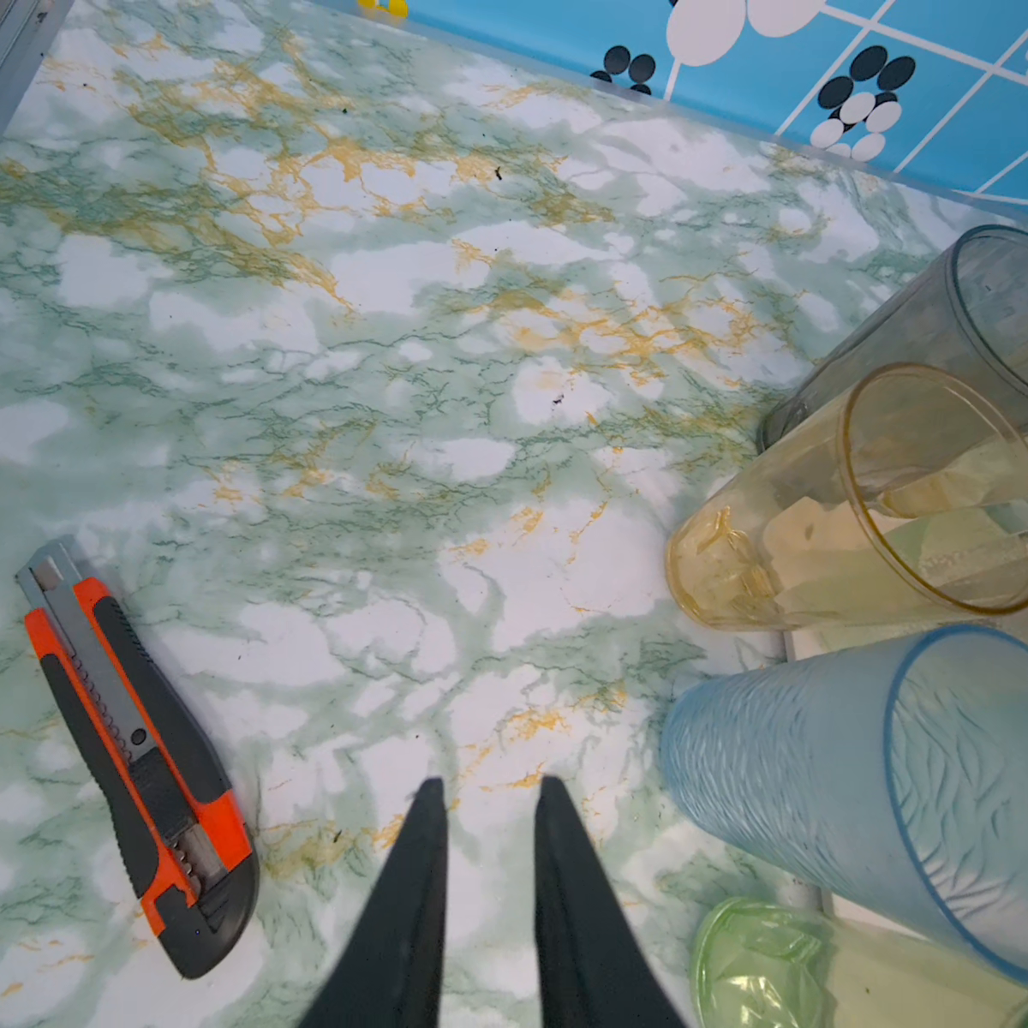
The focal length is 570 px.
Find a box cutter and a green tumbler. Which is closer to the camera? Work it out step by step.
Box cutter: pixel (146, 751), depth: about 21.8 cm
Green tumbler: pixel (786, 969), depth: about 24.6 cm
Depths: 21.8 < 24.6
Closer: box cutter
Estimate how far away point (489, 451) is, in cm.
31.2
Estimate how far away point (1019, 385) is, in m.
0.216
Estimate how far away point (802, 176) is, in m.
0.450
